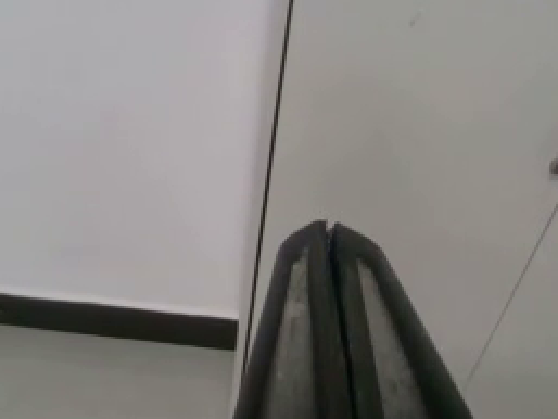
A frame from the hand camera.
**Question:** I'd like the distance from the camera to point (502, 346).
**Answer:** Approximately 27.3 inches

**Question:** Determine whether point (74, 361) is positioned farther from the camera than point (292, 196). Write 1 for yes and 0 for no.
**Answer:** 1

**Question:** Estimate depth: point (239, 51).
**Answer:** Approximately 31.3 inches

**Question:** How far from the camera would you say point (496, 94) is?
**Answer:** Approximately 20.0 inches

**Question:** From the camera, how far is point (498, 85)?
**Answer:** Approximately 19.9 inches

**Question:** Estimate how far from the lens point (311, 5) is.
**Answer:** Approximately 18.2 inches

